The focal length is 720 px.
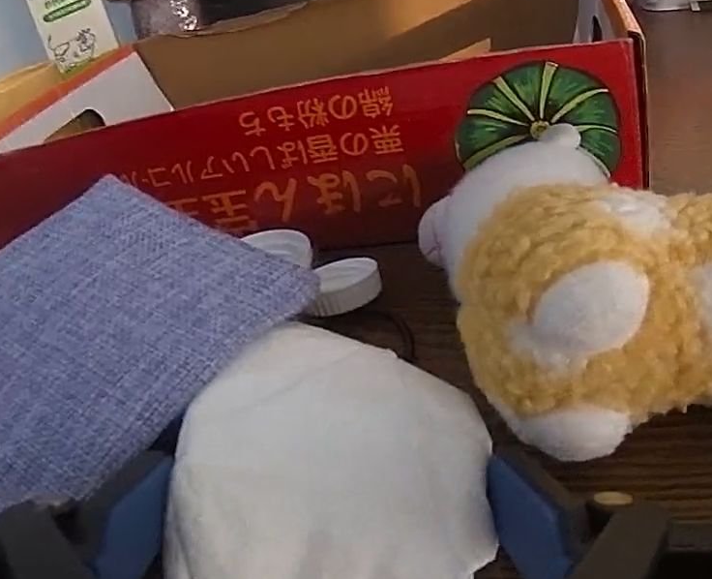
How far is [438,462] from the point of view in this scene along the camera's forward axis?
136 mm

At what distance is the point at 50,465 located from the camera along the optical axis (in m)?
0.161

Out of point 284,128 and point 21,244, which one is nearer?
point 21,244

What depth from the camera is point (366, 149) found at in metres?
0.260

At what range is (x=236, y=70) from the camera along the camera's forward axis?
0.491 metres

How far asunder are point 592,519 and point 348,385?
6.8 centimetres

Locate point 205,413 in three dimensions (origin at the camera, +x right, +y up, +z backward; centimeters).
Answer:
(-3.2, -2.7, -15.2)

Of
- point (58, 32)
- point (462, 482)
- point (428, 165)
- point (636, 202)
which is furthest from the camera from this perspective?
point (58, 32)

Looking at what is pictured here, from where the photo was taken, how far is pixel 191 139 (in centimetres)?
27.2

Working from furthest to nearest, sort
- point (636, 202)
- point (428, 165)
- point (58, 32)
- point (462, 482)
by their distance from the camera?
point (58, 32), point (428, 165), point (636, 202), point (462, 482)

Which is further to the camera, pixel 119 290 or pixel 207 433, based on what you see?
pixel 119 290

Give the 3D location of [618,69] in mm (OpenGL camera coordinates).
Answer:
(88, 74, -222)

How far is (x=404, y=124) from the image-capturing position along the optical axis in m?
0.251

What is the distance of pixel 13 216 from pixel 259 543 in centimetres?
25.5

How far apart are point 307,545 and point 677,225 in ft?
0.342

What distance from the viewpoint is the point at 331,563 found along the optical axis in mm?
124

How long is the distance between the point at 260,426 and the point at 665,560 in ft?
0.281

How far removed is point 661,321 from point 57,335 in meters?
0.155

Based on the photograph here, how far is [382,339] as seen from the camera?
0.233 m

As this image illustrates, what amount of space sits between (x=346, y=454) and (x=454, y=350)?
0.088 metres

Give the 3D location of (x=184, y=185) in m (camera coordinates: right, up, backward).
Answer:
(-0.069, 0.042, -0.285)

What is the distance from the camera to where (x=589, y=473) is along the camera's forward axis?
0.166 m

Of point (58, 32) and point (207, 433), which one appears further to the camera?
point (58, 32)
